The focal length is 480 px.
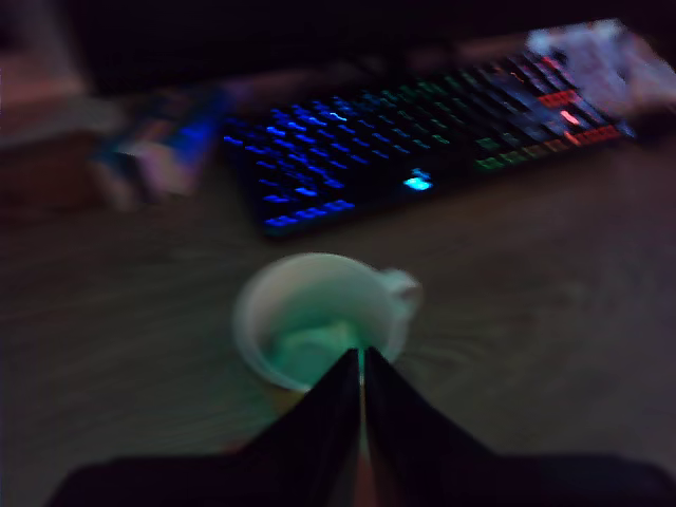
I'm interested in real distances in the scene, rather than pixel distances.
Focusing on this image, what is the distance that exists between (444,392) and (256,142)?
254 millimetres

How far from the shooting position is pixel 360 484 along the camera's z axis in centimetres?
26.4

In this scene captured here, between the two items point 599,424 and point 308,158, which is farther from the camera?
point 308,158

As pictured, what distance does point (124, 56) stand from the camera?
31.5 centimetres

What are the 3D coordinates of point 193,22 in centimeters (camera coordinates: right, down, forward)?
(-9.7, -15.6, 31.7)

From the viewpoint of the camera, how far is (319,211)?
14.59 inches

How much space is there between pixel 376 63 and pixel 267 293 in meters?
0.333

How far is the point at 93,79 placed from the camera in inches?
12.48

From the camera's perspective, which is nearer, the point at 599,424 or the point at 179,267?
the point at 599,424

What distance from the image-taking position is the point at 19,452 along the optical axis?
10.68 inches

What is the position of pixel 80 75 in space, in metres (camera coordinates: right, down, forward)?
(-0.171, -0.120, 0.314)

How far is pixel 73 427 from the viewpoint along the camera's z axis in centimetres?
28.2

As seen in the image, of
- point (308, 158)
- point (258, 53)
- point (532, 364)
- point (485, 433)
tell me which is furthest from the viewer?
point (308, 158)

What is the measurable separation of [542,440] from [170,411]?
0.728 feet

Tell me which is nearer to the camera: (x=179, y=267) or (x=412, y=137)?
(x=179, y=267)

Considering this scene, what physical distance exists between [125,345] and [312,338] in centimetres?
12.8

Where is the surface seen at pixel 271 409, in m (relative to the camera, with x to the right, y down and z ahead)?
(-0.042, 0.093, 0.291)

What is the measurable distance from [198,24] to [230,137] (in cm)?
10.7

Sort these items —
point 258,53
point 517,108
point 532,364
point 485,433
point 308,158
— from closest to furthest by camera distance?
point 485,433
point 532,364
point 258,53
point 308,158
point 517,108

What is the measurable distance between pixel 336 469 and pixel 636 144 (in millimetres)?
513

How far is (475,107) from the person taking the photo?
0.442 metres

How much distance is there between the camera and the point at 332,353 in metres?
0.289

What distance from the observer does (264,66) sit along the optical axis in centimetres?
35.5
